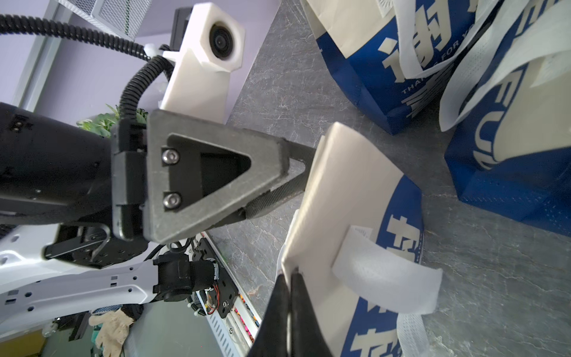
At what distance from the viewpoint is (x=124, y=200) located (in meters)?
0.097

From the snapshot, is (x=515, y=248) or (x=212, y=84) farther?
(x=515, y=248)

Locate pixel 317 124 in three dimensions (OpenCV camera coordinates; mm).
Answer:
(65, -97, 423)

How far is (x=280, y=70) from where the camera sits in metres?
0.537

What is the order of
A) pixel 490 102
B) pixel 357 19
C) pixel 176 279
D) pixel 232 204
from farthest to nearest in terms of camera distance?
pixel 176 279 > pixel 357 19 > pixel 490 102 > pixel 232 204

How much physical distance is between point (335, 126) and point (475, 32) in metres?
0.208

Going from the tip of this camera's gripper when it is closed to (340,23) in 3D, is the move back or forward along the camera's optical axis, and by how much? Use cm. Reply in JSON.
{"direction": "forward", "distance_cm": 6.8}

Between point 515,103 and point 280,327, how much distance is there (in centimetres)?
16.7

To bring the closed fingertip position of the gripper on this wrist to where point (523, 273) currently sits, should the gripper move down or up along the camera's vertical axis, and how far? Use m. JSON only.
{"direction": "down", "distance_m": 0.050}

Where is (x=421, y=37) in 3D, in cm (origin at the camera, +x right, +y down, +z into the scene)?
(12.7, -12.0, 18.8)

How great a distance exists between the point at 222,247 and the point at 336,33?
1.639 ft

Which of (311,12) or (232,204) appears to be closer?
(232,204)

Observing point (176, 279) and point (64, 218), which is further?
point (176, 279)

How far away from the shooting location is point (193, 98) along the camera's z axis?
0.117 m

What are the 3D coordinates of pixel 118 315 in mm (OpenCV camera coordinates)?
(-601, 473, 713)

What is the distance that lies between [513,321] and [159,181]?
0.352 meters

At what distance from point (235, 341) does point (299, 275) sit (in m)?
0.458

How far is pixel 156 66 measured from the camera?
0.397 feet

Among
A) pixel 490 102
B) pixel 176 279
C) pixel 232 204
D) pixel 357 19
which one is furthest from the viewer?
pixel 176 279

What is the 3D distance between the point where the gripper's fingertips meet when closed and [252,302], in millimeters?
392

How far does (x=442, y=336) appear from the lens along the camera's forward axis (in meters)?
0.241

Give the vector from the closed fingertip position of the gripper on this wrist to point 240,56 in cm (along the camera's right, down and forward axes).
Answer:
(-2.9, -11.6, 2.5)

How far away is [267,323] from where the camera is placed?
0.065 metres

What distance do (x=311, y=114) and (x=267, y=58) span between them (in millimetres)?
267

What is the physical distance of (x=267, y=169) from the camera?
3.65 inches

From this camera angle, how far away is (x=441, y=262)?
0.256 meters

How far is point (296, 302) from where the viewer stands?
0.073 meters
